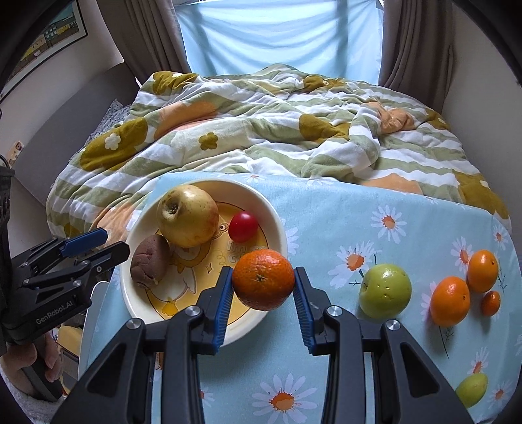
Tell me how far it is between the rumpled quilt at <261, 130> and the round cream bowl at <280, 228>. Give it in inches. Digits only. 19.8
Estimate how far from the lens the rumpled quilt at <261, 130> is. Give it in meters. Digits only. 0.600
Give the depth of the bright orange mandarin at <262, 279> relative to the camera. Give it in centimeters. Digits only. 10.0
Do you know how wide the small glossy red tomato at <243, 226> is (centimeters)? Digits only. 3.1
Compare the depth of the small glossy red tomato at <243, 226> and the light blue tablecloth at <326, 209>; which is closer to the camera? small glossy red tomato
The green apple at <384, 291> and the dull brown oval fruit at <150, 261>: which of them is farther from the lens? dull brown oval fruit
